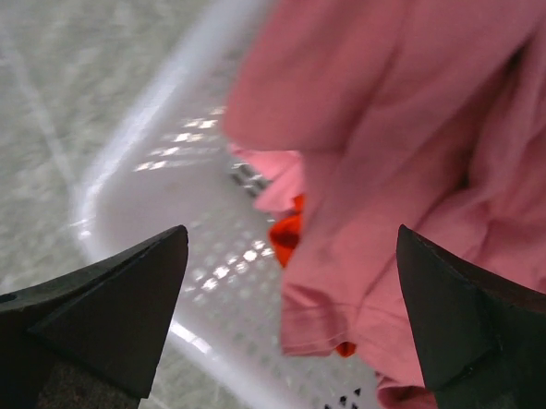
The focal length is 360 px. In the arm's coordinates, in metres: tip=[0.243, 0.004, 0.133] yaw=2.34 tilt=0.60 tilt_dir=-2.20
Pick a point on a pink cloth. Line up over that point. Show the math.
Pink cloth: at (428, 92)
Where the gripper would land: (305, 199)
Error right in the image ≈ 0.053 m
Error up in the image ≈ 0.057 m
Image right, in the arm's axes = (cos(yaw), sin(yaw)) = (cos(2.34), sin(2.34)) = (-0.696, 0.718)
Image up, in the arm's axes = (-sin(yaw), cos(yaw)) = (-0.718, -0.696)
Move = error right × image right + error up × image up = 0.053 × (-0.696, 0.718) + 0.057 × (-0.718, -0.696) = (-0.078, -0.002) m
Goal = tip + move = (0.243, 0.004) + (-0.078, -0.002) = (0.165, 0.002) m
Distance to move = √((-0.078)² + (-0.002)²) = 0.078 m
Lined up before moving (within 0.02 m)? 0.078 ≥ 0.02, so no
